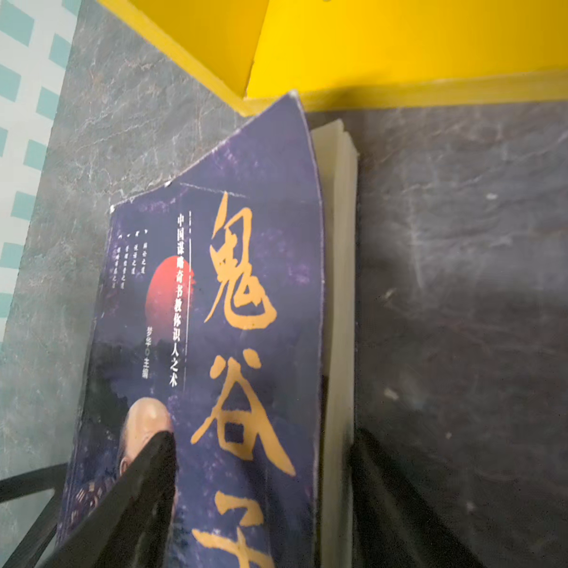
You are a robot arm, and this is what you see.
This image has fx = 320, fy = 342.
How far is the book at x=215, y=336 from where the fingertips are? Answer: It's 3.8 cm.
